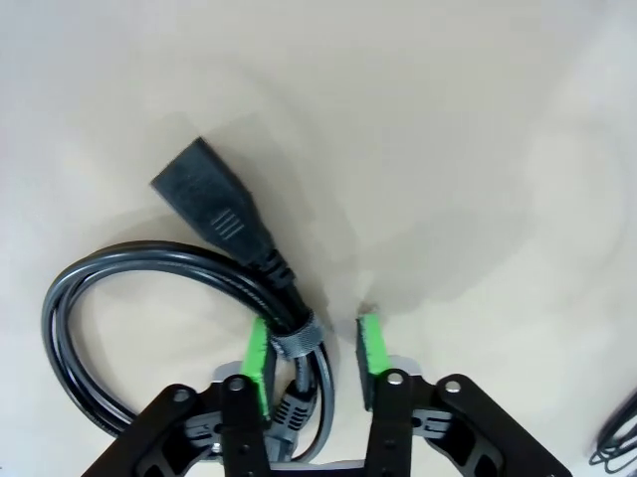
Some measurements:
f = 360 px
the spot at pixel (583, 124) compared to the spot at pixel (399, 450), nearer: The spot at pixel (399, 450).
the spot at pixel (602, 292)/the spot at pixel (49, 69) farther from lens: The spot at pixel (602, 292).
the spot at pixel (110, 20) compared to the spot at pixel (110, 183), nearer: The spot at pixel (110, 20).
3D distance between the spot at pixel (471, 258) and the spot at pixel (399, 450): 8.9 cm.
